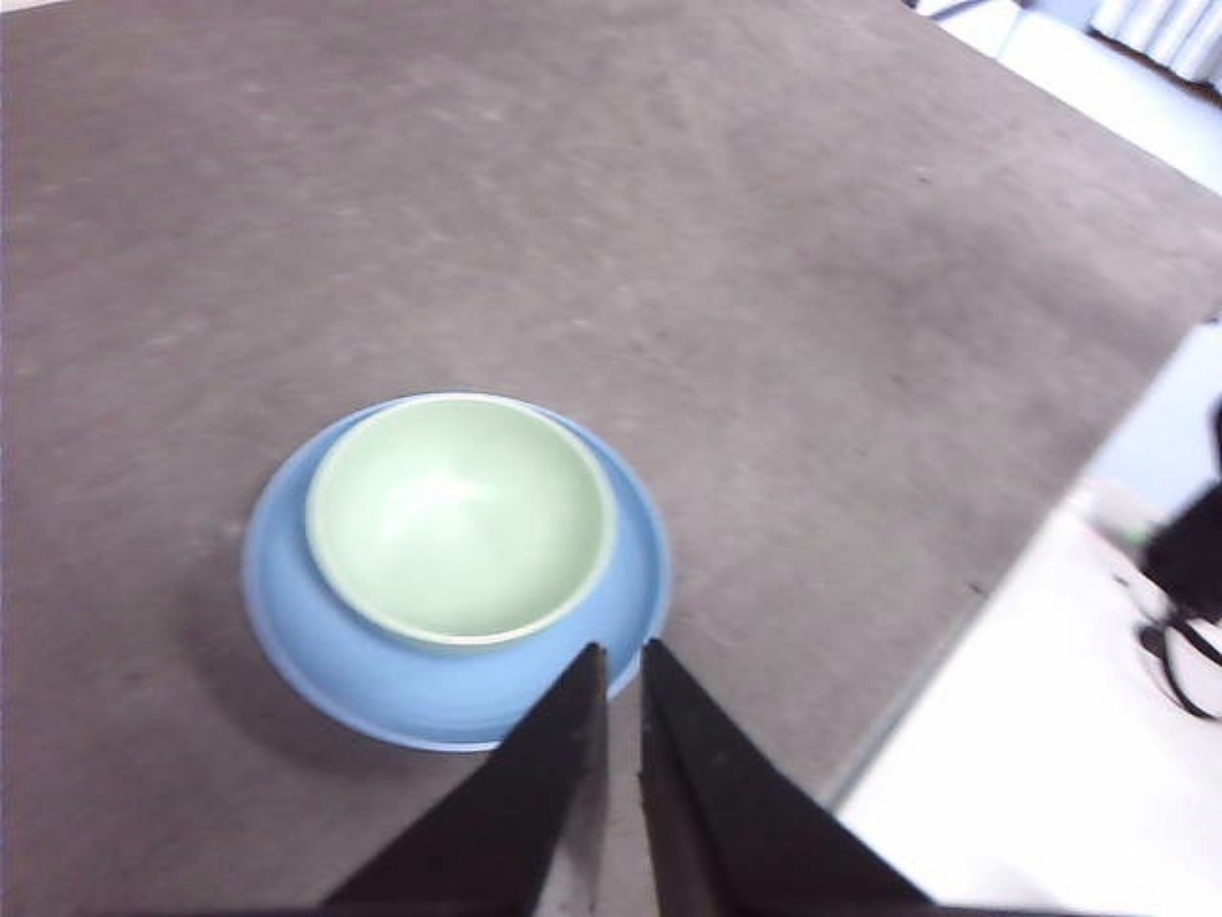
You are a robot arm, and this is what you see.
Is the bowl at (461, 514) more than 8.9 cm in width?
Yes.
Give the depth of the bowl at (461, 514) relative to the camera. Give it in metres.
~0.451 m.
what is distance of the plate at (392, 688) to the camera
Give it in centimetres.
~38.4 cm.
